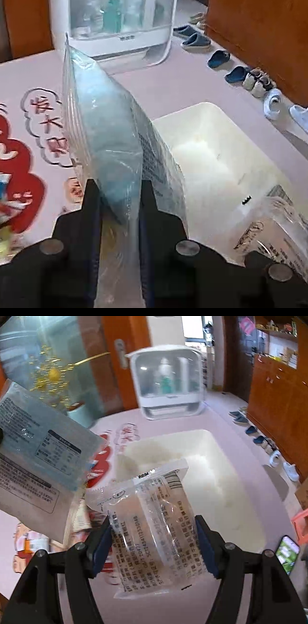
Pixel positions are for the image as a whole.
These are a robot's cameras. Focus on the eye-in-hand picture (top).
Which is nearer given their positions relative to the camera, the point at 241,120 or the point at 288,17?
the point at 241,120

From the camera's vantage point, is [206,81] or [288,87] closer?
[206,81]

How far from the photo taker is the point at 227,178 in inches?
20.12

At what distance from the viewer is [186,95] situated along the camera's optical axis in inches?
25.37

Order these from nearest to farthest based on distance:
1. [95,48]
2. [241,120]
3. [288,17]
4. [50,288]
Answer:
[50,288], [95,48], [241,120], [288,17]

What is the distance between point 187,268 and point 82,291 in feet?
0.09

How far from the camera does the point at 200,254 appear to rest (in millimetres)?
81

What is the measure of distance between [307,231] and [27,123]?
495 millimetres

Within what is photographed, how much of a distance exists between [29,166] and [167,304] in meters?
0.46

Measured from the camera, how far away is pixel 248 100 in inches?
73.65

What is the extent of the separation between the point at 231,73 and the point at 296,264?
1948 millimetres

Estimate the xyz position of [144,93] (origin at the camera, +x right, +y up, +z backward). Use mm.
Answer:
(-19, 127, -633)

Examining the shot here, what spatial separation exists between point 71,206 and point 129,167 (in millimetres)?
354

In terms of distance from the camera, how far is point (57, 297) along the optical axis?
6.8 cm

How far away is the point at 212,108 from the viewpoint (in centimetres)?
50.1

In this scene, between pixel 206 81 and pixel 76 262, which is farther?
pixel 206 81

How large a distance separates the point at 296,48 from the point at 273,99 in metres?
0.37

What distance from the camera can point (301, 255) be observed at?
0.688 feet

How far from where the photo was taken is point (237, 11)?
198.7cm

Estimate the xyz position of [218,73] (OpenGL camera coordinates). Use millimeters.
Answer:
(460, 550, -2028)

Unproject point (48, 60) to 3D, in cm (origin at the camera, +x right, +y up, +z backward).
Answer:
(-25.2, 22.3, -67.1)

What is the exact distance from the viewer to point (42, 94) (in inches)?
23.28

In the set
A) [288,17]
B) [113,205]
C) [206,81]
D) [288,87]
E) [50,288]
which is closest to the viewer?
[50,288]
